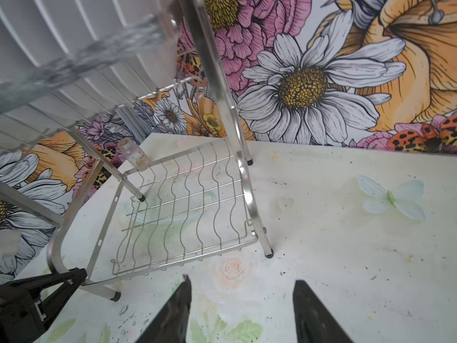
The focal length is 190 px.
forward reach from the jaw tips to the dish rack at (191, 215):
0.31 meters
the dish rack at (191, 215) L/R of the jaws:
left
